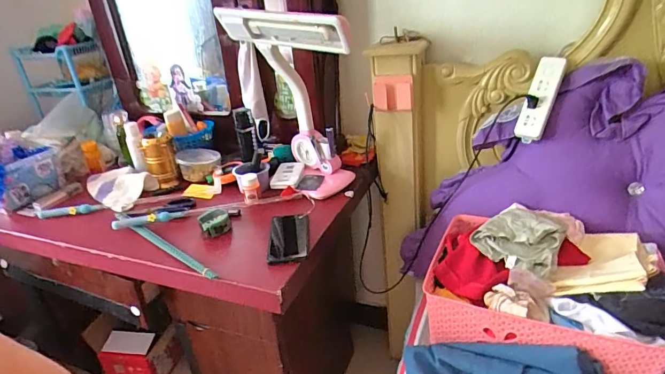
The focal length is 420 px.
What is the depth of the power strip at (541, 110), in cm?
89.9
